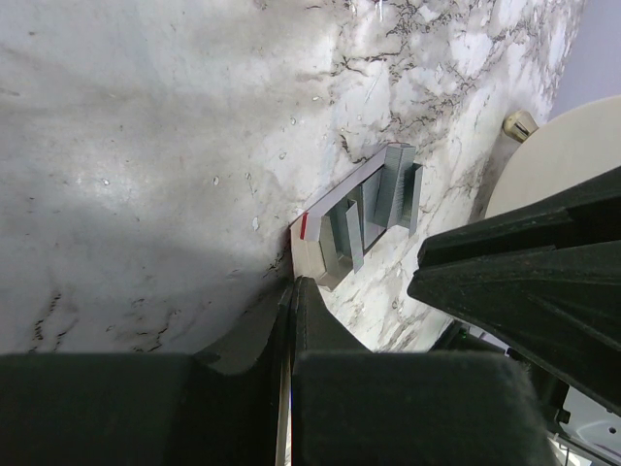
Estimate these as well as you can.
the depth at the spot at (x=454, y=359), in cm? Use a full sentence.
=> In camera coordinates, the spot at (x=454, y=359) has a depth of 3.3 cm.
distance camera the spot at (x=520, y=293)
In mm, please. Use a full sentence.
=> The distance between the lens and the spot at (x=520, y=293) is 113 mm.
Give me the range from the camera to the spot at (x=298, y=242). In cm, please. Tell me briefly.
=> The depth of the spot at (x=298, y=242) is 14.4 cm.
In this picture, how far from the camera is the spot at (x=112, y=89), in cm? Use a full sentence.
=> Measured from the camera, the spot at (x=112, y=89) is 7.7 cm away.
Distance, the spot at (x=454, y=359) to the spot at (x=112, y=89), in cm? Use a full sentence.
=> The actual distance between the spot at (x=454, y=359) and the spot at (x=112, y=89) is close to 8.0 cm.
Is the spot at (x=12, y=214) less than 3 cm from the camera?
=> nope
